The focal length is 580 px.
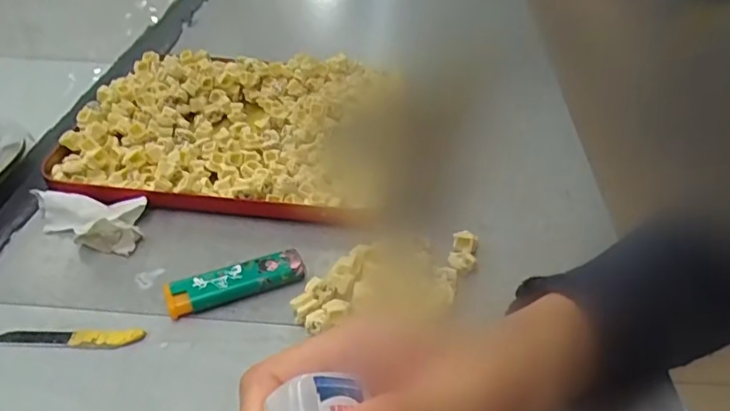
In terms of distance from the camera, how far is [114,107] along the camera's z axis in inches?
18.20

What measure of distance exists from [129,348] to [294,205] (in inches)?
5.06

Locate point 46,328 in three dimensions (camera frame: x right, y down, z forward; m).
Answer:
(-0.174, 0.067, 0.315)

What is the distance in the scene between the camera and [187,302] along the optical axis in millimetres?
320

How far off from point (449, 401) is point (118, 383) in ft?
0.63

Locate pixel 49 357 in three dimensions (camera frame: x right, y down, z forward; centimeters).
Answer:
(-16.5, 7.9, 30.0)

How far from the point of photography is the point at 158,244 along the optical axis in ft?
1.22

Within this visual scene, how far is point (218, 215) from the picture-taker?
38.7 cm

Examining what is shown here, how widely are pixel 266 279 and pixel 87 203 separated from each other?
0.14 metres

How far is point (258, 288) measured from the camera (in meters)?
0.33

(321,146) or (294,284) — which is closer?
(294,284)

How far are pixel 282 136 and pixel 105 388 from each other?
0.22m

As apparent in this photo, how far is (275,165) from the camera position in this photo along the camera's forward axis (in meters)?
0.42

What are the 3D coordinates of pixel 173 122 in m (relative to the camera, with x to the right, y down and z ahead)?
(-0.150, -0.065, 0.452)

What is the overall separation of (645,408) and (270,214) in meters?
0.24

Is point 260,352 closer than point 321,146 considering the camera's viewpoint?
Yes

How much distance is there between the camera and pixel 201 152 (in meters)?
0.43

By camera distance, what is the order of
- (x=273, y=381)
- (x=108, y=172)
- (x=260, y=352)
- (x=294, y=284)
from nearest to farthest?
(x=273, y=381) → (x=260, y=352) → (x=294, y=284) → (x=108, y=172)

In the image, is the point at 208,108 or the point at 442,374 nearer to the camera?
the point at 442,374

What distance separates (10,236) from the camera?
371mm

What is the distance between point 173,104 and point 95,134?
69 mm

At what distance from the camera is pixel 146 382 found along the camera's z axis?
292mm

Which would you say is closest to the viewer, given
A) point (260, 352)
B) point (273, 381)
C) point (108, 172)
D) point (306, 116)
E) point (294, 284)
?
point (273, 381)
